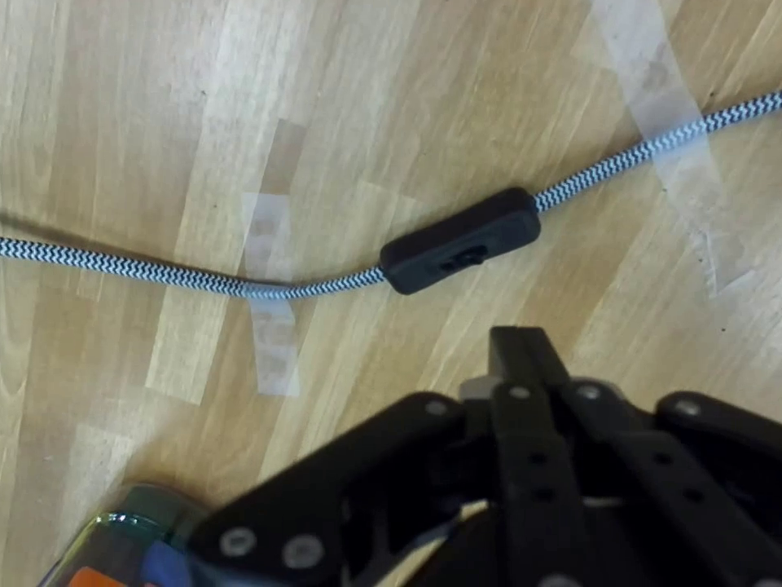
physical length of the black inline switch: 57 millimetres
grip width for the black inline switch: 19 millimetres
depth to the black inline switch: 201 millimetres
